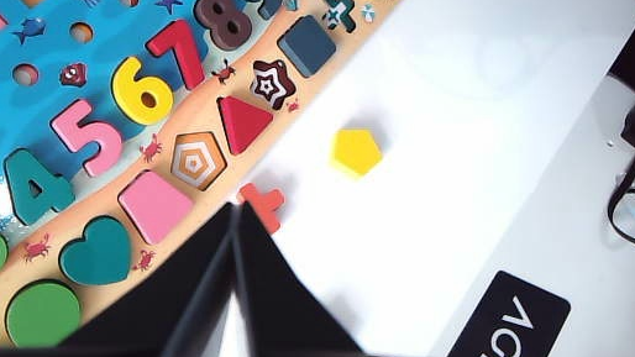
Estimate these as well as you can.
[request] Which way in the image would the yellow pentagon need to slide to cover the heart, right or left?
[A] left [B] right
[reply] [A]
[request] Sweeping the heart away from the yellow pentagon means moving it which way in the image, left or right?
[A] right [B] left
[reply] [B]
